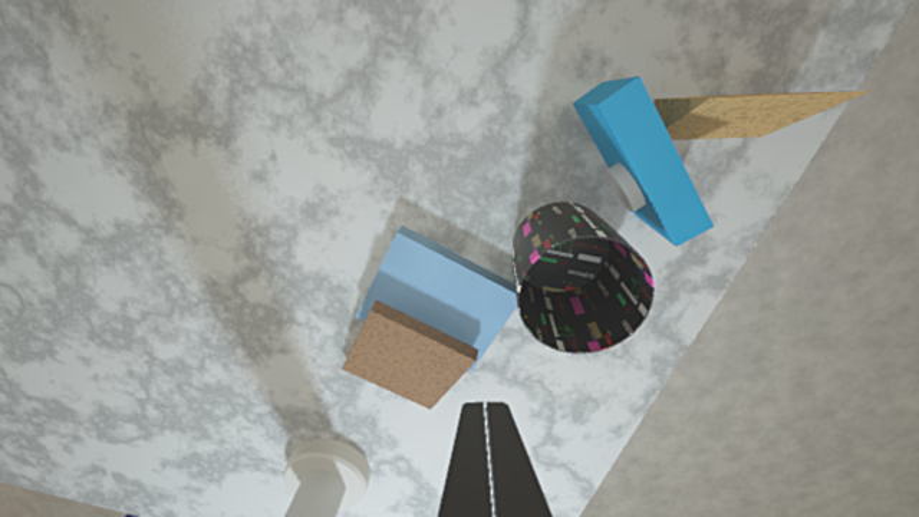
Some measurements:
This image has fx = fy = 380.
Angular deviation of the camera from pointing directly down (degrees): 23
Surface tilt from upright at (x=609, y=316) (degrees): 0
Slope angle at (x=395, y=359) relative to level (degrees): 17
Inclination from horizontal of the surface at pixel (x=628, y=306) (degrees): 90
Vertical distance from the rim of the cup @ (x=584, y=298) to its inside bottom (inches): 3.1
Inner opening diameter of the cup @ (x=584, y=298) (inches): 3.0
